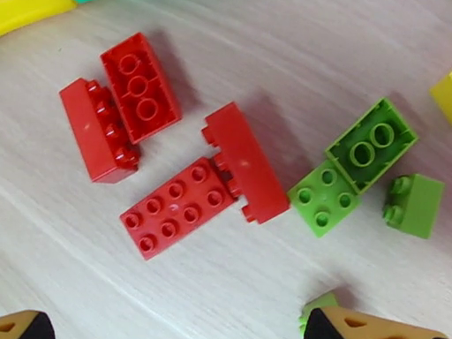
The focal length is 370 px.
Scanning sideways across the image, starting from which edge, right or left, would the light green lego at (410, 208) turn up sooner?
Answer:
right
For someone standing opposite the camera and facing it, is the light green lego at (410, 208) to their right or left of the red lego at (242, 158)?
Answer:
left
